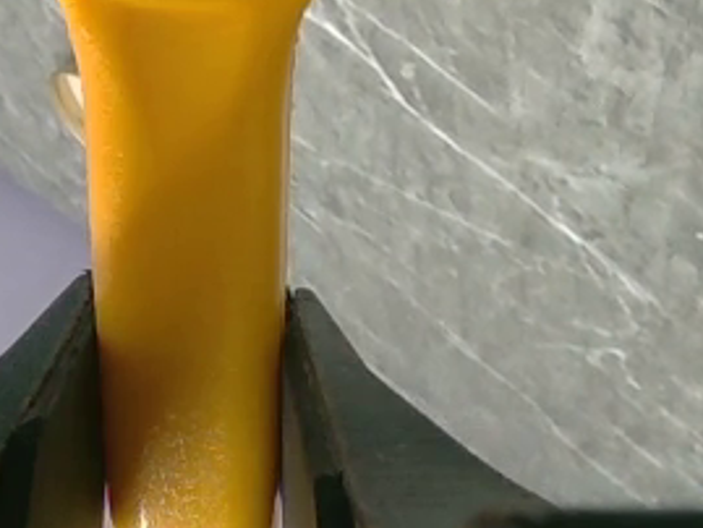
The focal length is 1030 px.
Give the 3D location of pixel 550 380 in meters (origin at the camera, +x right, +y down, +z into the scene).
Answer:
(0.082, 0.048, 0.445)

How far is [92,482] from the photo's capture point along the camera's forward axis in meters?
0.116

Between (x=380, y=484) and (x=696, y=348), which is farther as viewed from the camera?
(x=696, y=348)

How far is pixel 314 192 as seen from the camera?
43.3 cm

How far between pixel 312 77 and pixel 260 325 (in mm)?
249

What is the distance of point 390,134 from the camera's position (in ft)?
1.179

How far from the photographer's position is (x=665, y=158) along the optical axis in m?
0.286

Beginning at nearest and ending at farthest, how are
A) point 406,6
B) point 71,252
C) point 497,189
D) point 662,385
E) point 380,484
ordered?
point 380,484 < point 406,6 < point 497,189 < point 662,385 < point 71,252

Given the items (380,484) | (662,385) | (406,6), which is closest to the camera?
(380,484)

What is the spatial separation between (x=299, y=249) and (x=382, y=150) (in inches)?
5.28

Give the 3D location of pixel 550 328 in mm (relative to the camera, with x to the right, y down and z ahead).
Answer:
(76, 24, 407)

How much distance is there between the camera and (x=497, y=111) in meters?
0.312

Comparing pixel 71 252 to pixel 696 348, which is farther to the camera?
pixel 71 252

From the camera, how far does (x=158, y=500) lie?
0.128 metres

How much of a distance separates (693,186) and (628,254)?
0.050 meters

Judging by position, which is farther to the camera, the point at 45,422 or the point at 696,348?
the point at 696,348

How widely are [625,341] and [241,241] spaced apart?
287mm

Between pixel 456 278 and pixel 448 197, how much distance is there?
0.056 meters

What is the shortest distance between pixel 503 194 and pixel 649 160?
0.066 m

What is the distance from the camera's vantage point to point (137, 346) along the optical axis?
0.392ft

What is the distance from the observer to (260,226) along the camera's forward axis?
11.6cm

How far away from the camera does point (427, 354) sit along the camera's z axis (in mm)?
502

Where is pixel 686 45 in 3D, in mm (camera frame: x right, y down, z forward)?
(79, -52, 248)
